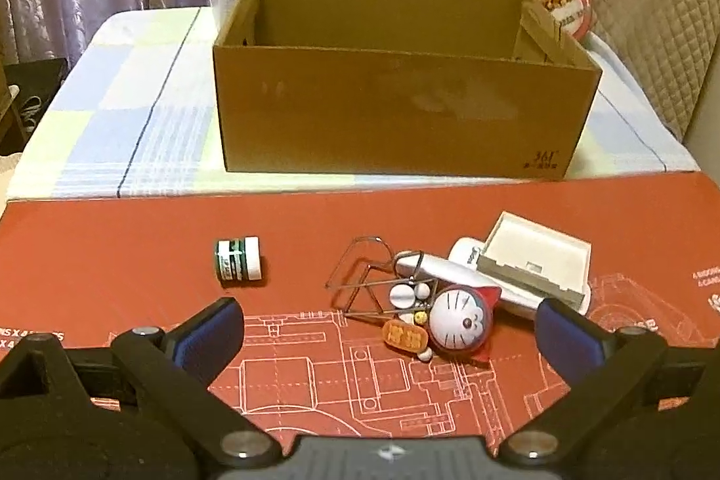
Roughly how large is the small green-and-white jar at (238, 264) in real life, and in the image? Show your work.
Physical span ≈ 3.3 cm
Endpoints: (235, 238), (241, 284)
Span in pixels = √((241 − 235)² + (284 − 238)²) = 46 px
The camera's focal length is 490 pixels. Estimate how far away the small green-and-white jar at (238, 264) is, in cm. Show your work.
Depth = focal length × physical span / span in pixels = 490 × 3.3 / 46 = 35.2 cm
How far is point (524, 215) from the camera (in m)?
0.439
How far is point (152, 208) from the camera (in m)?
0.393
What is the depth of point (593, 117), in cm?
59.5
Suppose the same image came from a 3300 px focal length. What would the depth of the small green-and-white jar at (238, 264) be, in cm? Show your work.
Depth = focal length × physical span / span in pixels = 3300 × 3.3 / 46 = 236.7 cm
